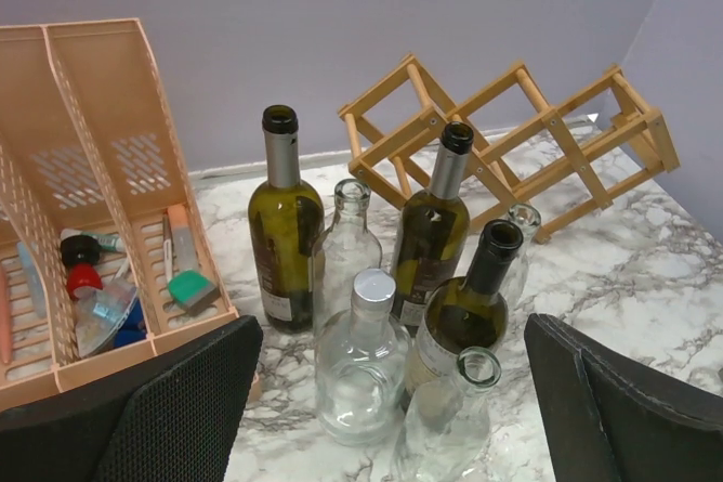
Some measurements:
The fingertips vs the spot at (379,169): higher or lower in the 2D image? In the 2D image, the fingertips appear lower than the spot at (379,169).
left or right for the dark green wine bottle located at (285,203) Looks like left.
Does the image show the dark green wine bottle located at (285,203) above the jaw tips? Yes.
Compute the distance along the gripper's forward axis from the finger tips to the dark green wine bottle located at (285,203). 24.4 cm along the approach axis.
